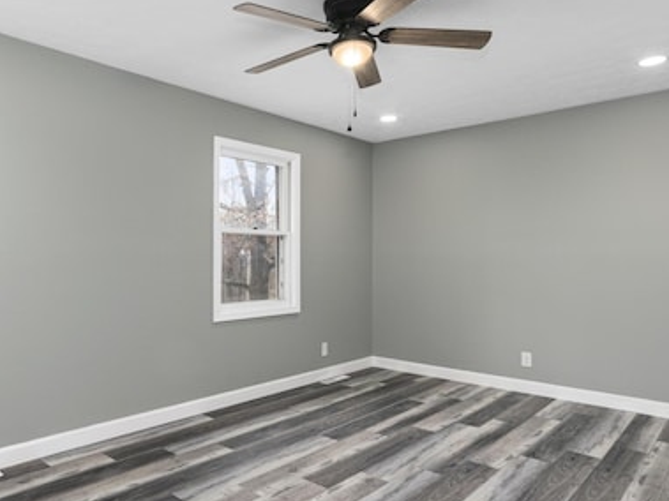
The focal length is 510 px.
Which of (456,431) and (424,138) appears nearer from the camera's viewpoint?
(456,431)

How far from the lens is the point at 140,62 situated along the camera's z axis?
337cm

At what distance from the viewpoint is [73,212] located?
3.14m

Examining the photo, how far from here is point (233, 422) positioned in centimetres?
376

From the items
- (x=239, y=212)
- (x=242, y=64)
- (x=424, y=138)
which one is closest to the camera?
(x=242, y=64)

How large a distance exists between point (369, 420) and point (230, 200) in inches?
85.6

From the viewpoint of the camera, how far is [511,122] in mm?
5191

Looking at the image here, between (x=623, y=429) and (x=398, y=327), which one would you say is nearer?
(x=623, y=429)

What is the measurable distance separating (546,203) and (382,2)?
3.19 meters

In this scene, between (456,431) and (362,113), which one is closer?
(456,431)

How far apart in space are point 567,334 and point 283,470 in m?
3.02

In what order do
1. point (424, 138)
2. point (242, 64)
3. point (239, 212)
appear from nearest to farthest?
point (242, 64) → point (239, 212) → point (424, 138)

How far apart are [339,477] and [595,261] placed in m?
3.04

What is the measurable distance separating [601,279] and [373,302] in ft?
7.19

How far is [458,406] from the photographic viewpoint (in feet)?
14.6

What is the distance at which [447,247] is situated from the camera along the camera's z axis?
552 cm

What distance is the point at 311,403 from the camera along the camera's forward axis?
437 centimetres

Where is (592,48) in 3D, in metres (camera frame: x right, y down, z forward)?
(1.55, -1.24, 3.57)

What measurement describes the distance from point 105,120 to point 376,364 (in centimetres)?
392

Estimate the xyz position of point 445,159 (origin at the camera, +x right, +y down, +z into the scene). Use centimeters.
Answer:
(108, -91, 554)

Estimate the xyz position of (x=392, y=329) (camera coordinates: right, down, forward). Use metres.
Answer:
(0.61, 0.88, 5.82)

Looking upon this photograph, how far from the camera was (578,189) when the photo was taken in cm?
484

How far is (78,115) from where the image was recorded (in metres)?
3.18
